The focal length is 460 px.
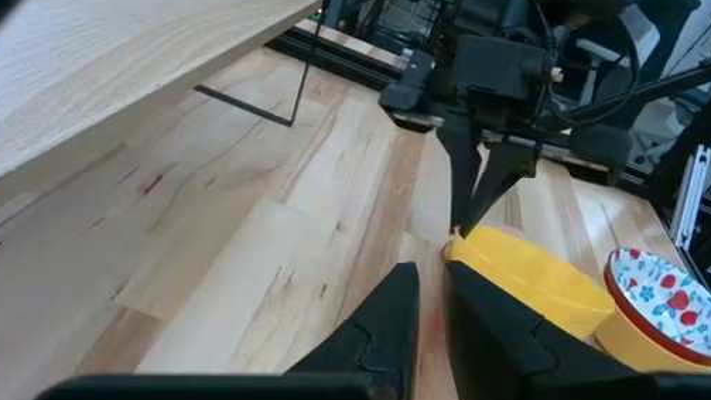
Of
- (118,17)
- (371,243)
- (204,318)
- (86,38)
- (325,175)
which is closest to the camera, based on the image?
(86,38)

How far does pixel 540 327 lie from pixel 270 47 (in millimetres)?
674

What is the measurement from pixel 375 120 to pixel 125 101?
0.42 meters

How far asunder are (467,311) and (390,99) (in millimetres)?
291

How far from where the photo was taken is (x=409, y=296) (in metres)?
0.08

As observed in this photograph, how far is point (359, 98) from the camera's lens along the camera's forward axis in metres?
0.64

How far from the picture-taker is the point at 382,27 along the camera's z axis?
305.1 centimetres

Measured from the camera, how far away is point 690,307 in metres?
0.40

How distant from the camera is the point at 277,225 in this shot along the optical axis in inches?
15.38

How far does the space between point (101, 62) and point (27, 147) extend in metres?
0.07

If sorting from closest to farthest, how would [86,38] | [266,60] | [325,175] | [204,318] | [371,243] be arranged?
[86,38], [204,318], [371,243], [325,175], [266,60]

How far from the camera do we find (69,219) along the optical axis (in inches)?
13.20

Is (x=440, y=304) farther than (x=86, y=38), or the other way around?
(x=440, y=304)

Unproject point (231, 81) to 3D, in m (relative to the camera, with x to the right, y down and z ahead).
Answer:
(-0.148, -0.143, 0.566)

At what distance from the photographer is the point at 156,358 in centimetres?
27.3

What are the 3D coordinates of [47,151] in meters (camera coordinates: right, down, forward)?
(-0.107, -0.017, 0.168)

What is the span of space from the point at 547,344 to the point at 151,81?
0.711 ft

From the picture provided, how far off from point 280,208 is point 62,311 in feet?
0.58

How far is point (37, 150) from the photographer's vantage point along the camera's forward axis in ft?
0.55

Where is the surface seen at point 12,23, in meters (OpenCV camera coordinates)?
(-0.160, -0.083, 0.228)

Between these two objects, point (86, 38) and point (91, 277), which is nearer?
point (86, 38)

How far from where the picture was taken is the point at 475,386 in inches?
3.08

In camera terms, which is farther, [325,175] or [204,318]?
[325,175]
